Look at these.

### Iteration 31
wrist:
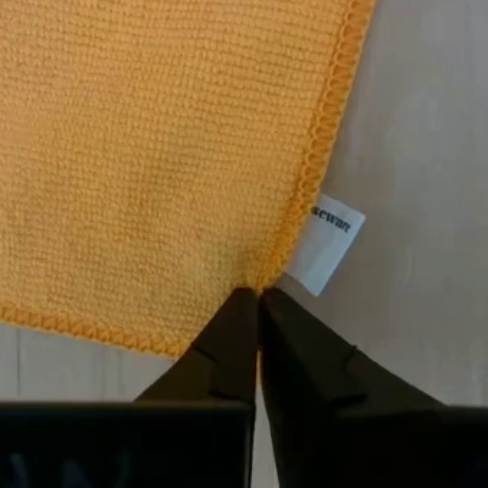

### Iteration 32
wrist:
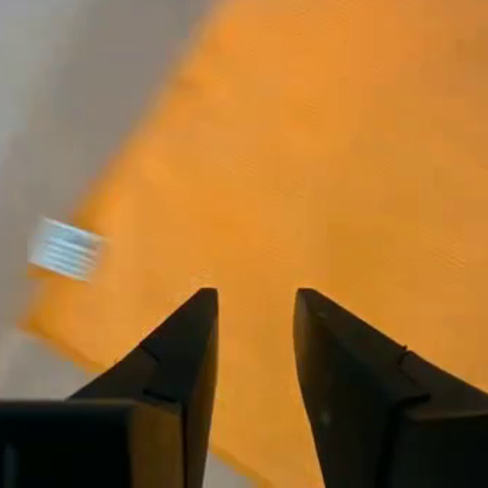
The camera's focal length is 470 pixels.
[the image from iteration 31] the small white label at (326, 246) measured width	1.0 centimetres.
